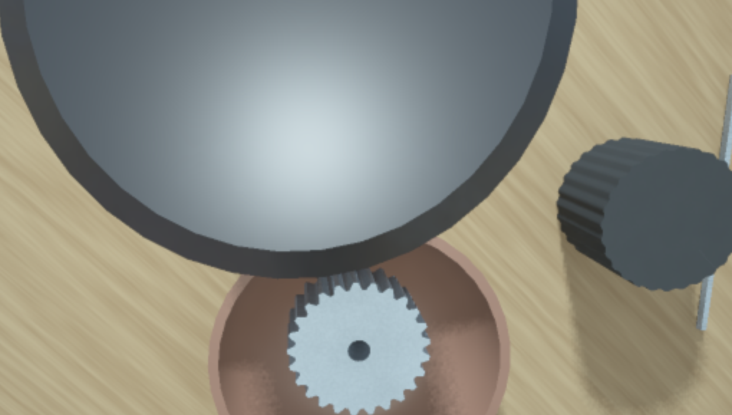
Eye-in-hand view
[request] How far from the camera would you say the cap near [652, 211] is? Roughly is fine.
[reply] roughly 0.17 meters
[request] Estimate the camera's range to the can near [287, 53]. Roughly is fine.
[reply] roughly 0.05 meters
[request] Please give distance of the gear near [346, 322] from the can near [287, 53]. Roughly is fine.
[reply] roughly 0.13 meters
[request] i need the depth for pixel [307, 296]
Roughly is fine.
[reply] roughly 0.18 meters
